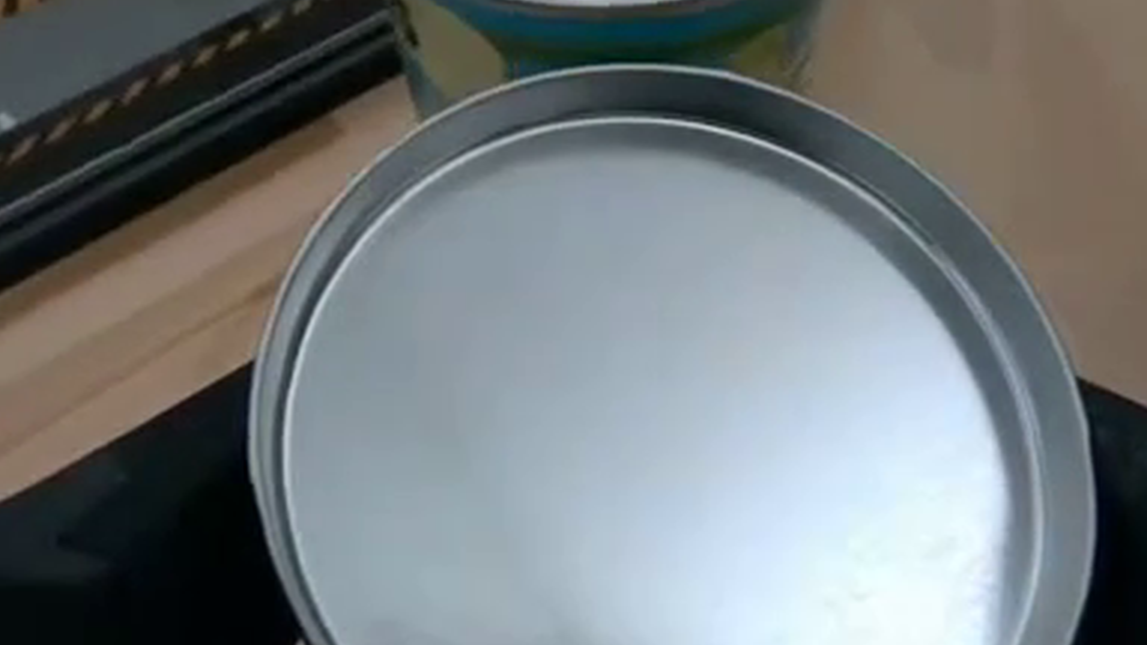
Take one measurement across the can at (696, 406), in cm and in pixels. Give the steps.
Physical size ≈ 7.0 cm
Endpoints: (249, 406), (1082, 406)
Size in pixels = 1082 − 249 = 833 px
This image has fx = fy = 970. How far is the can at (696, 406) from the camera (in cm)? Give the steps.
Depth = focal length × physical size ÷ size in pixels = 970 × 7.0 ÷ 833 = 8.2 cm
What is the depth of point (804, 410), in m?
0.08
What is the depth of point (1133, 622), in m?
0.07
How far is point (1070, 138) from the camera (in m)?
0.23
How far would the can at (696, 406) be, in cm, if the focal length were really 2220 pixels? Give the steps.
Depth = focal length × physical size ÷ size in pixels = 2220 × 7.0 ÷ 833 = 18.7 cm
